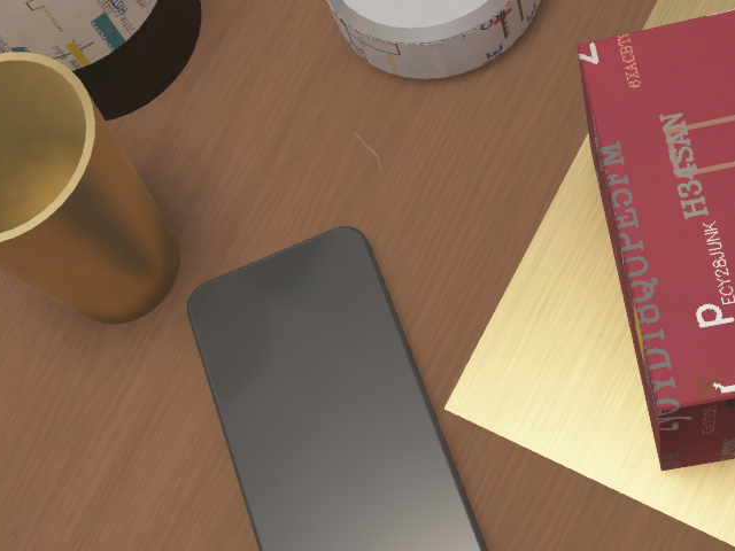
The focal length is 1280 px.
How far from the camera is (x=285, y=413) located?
17.95 inches

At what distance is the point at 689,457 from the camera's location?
1.358 ft

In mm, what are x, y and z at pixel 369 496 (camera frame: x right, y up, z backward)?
(1, -76, -438)

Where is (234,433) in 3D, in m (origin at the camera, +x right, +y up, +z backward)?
(-0.047, -0.056, -0.458)

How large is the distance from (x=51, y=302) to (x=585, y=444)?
0.215m

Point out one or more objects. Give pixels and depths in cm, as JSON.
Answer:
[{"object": "cup", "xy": [17, 167], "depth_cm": 46.3}]

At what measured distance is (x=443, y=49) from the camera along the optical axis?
1.568ft

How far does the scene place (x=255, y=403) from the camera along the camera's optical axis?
460 millimetres

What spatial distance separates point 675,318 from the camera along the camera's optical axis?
1.204ft

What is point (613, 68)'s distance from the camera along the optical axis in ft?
1.313

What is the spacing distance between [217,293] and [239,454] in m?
0.063

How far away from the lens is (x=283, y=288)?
1.556ft

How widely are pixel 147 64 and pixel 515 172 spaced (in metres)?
0.153

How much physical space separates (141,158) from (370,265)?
0.113m

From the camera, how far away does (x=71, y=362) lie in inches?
19.36
